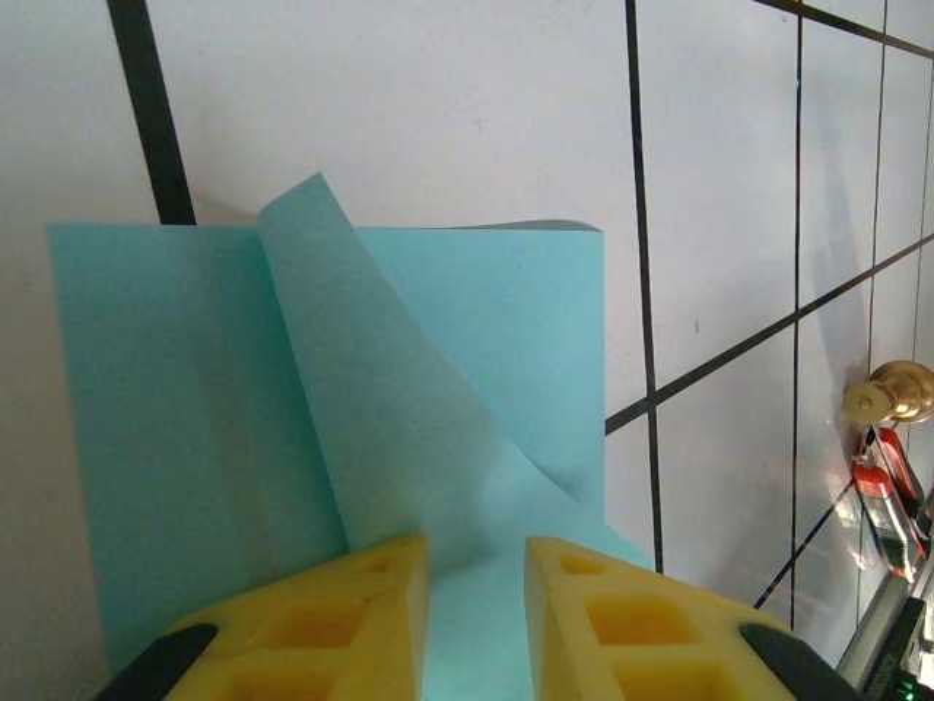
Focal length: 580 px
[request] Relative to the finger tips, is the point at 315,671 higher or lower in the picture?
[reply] In the picture, the point at 315,671 appears lower than the finger tips.
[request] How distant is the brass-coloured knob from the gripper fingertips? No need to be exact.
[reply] The separation between the fingertips and the brass-coloured knob measures 256 mm.
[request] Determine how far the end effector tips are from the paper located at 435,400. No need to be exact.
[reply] The paper located at 435,400 sits 28 mm from the gripper's fingertips.
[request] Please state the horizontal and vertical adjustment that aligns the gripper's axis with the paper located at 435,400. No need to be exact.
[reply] Aligning the claw with the paper located at 435,400 in the gripper's own frame takes 6 mm left and 27 mm up.
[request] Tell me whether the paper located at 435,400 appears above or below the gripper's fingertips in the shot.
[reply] The paper located at 435,400 appears above the gripper's fingertips in the shot.
